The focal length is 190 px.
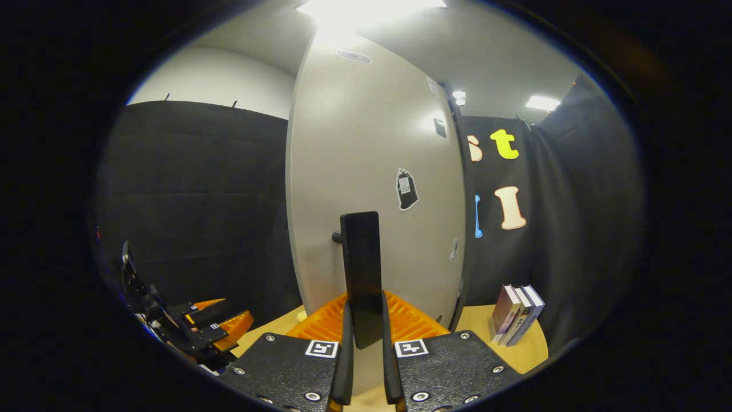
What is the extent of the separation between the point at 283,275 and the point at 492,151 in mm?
1667

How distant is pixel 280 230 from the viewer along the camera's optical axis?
108.3cm

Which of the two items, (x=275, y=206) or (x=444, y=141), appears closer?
(x=444, y=141)

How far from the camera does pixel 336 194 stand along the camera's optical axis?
155 millimetres

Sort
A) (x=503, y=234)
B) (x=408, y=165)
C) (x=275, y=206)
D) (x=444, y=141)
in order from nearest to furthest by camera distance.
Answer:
1. (x=408, y=165)
2. (x=444, y=141)
3. (x=503, y=234)
4. (x=275, y=206)

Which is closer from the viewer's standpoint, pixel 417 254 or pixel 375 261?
pixel 375 261

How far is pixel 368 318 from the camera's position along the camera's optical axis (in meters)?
0.126

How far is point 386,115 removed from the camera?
197 millimetres

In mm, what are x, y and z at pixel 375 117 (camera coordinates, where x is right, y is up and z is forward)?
(10, 120, 185)

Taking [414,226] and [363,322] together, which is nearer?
[363,322]

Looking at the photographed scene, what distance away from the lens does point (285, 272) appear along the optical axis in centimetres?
107.7

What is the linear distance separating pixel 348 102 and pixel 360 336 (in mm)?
251

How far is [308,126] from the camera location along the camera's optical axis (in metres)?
0.138

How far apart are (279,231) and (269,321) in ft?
2.504

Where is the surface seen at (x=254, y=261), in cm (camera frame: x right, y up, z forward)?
(-69.8, -35.8, 94.2)

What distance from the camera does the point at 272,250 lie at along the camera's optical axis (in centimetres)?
103.1

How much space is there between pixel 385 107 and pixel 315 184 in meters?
0.149

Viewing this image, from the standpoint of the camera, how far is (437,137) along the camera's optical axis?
28.4 cm

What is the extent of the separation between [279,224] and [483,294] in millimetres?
1368

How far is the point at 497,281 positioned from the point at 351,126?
3.809 ft

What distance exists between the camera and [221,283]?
763 mm

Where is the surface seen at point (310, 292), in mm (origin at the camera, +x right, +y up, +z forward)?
(-46, -76, 132)

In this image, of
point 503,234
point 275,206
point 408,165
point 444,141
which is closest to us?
point 408,165
